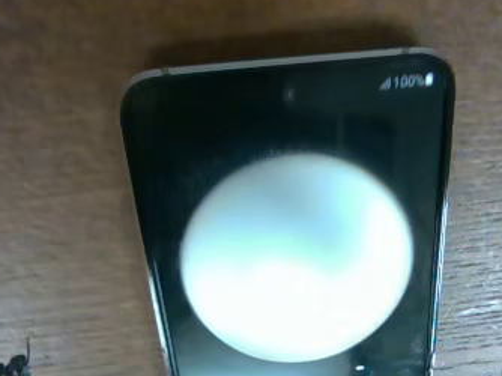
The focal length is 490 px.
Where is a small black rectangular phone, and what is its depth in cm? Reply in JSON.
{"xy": [289, 149], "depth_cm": 10.9}
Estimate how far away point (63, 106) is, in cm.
11.1
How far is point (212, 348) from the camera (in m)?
0.13
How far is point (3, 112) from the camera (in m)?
0.11
